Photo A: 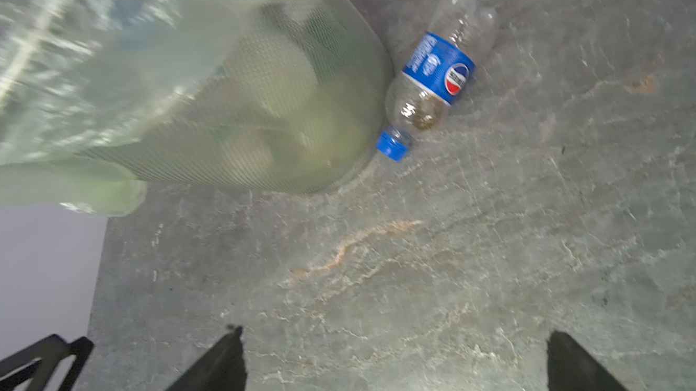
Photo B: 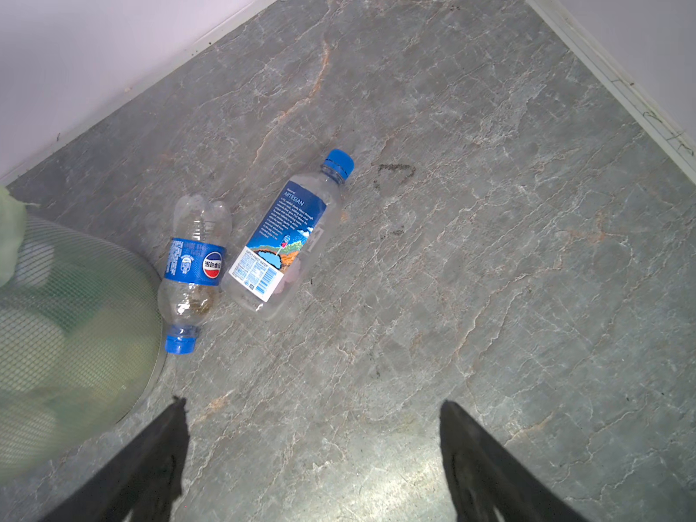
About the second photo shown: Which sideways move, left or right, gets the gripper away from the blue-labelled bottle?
right
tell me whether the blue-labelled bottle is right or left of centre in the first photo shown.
right
